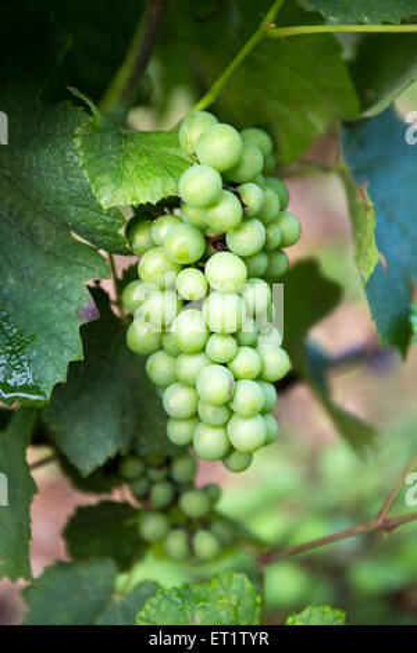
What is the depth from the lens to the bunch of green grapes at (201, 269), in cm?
55.1
